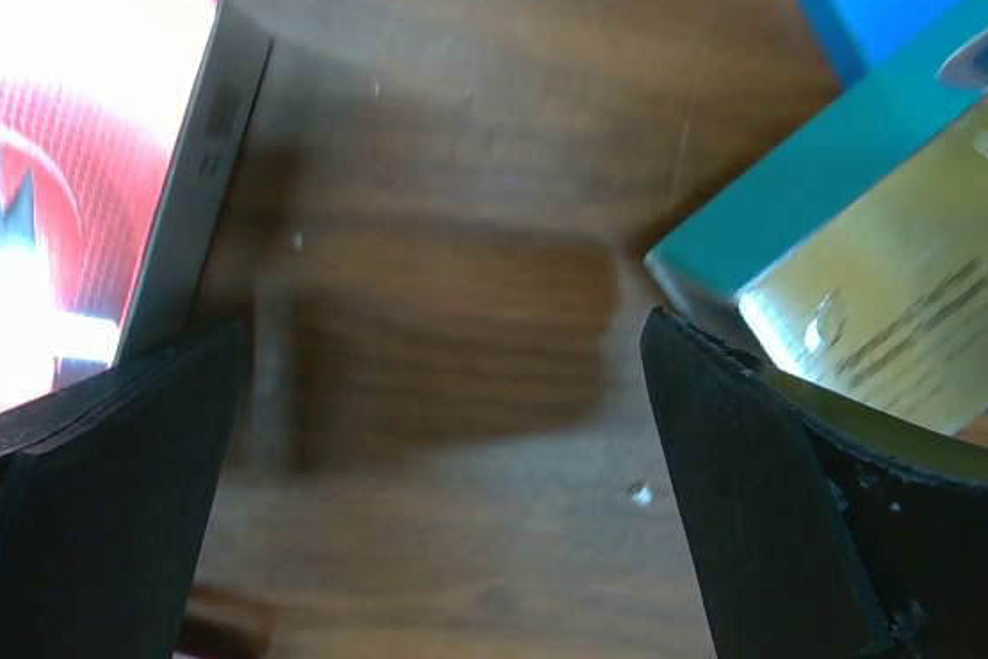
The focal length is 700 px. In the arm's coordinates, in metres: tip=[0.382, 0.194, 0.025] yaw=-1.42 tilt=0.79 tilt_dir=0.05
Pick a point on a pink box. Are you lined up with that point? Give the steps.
Pink box: pixel (59, 88)
Where the gripper would land, going straight down: (435, 316)
Gap right in the picture ≈ -0.063 m
Gap up in the picture ≈ 0.045 m
Picture right, in the arm's axes = (cos(yaw), sin(yaw)) = (cos(-1.42), sin(-1.42)) = (0.150, -0.989)
Picture up, in the arm's axes = (-sin(yaw), cos(yaw)) = (0.989, 0.150)
Move = gap right × picture right + gap up × picture up = -0.063 × (0.150, -0.989) + 0.045 × (0.989, 0.150) = (0.035, 0.069) m
New position = tip + move = (0.382, 0.194) + (0.035, 0.069) = (0.417, 0.263) m
Distance to move = √(0.035² + 0.069²) = 0.077 m
Lined up (within 0.02 m)? 0.077 ≥ 0.02, so no
